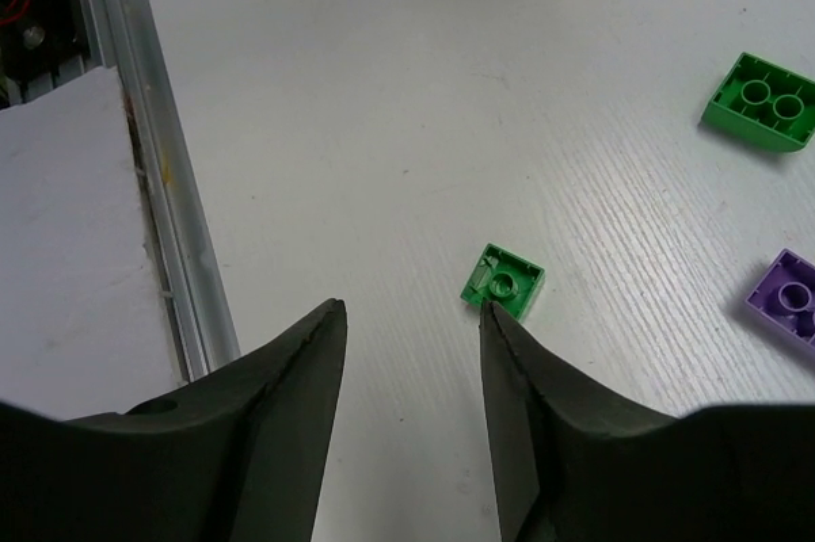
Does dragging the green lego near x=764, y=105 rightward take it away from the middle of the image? Yes.
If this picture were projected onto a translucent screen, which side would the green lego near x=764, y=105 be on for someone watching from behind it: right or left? Left.
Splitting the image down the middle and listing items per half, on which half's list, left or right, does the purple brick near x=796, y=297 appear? Right.
